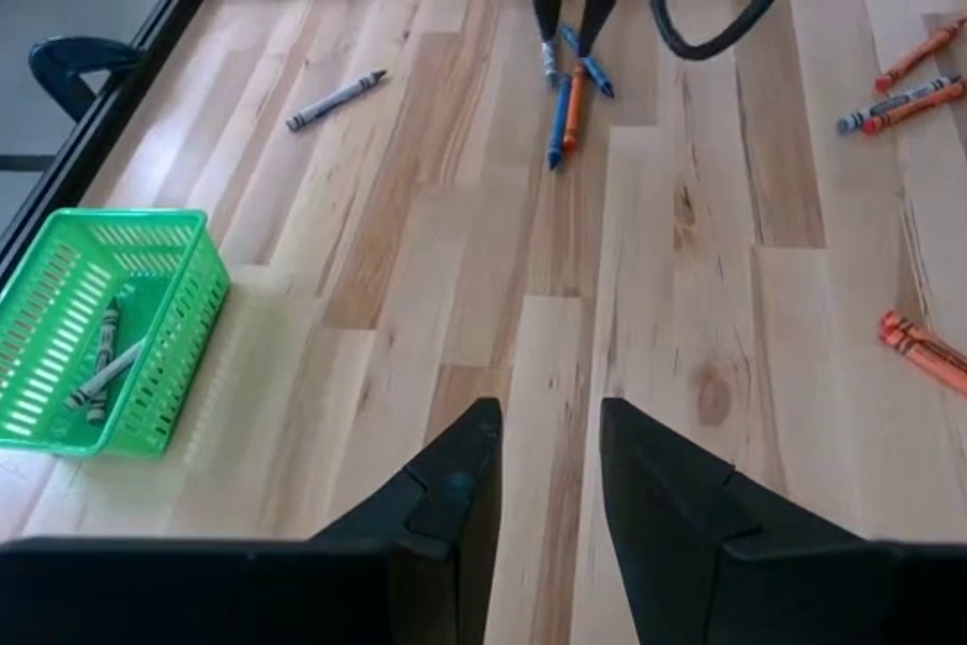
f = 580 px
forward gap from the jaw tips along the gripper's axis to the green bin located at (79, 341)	25 centimetres
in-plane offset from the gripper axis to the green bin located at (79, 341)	29 centimetres to the left, 8 centimetres down
